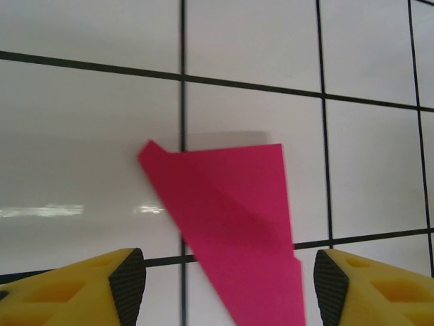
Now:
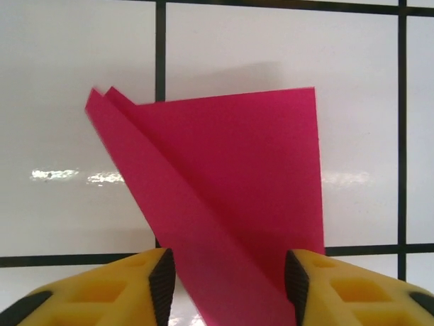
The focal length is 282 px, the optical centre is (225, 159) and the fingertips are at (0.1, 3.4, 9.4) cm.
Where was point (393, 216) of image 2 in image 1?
[325, 222]
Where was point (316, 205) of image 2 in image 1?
[286, 219]
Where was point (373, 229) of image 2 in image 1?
[315, 231]
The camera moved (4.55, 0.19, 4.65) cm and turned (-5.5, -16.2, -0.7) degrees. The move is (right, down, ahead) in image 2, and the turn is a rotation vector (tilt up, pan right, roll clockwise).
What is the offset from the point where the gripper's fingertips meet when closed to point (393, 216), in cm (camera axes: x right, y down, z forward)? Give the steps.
Same point in image 1: (325, 222)
Lens distortion: small
Without the rotation = (325, 222) rotated by (5.5, 16.2, 0.7) degrees = (424, 203)
Shift in x = 424 - 393 = 31 px
Pixels from centre = 424 - 225 = 199 px
Depth = (focal length × move right - pixels from centre × move ahead) / shift = (282 × 4.55 - 199 × 4.65) / 31 = (1283.1 - 925.35) / 31 = 357.75 / 31 = 11.5 cm
Right of the camera = (x - centre x) × depth / focal length = (393 - 225) × 11.5 / 282 = 6.9 cm
Down from the camera = (y - centre y) × depth / focal length = (216 - 159) × 11.5 / 282 = 2.3 cm
From the fingertips = (right, down, depth) - fingertips = (6.9, 2.3, 11.5) - (0.1, 3.4, 9.4) = (6.8, -1.1, 2.1) cm
Between the fingers? no
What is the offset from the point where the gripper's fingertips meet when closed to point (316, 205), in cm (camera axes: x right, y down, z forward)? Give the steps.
Same point in image 1: (286, 219)
Lens distortion: small
Without the rotation = (286, 219) rotated by (5.5, 16.2, 0.7) degrees = (375, 197)
Shift in x = 375 - 316 = 59 px
Pixels from centre = 375 - 225 = 150 px
Depth = (focal length × move right - pixels from centre × move ahead) / shift = (282 × 4.55 - 150 × 4.65) / 59 = (1283.1 - 697.5) / 59 = 585.6 / 59 = 9.9 cm
Right of the camera = (x - centre x) × depth / focal length = (316 - 225) × 9.9 / 282 = 3.2 cm
Down from the camera = (y - centre y) × depth / focal length = (205 - 159) × 9.9 / 282 = 1.6 cm
From the fingertips = (right, down, depth) - fingertips = (3.2, 1.6, 9.9) - (0.1, 3.4, 9.4) = (3.1, -1.8, 0.5) cm
Between the fingers? maybe
